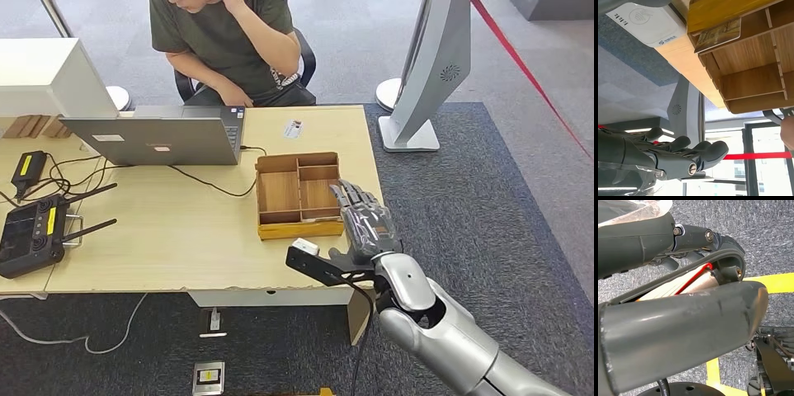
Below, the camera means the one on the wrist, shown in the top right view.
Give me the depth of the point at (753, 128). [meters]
3.80 meters
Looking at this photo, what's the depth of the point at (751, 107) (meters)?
0.33 meters
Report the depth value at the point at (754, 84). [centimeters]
32 centimeters
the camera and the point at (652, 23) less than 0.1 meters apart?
no
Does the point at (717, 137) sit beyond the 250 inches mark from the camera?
no
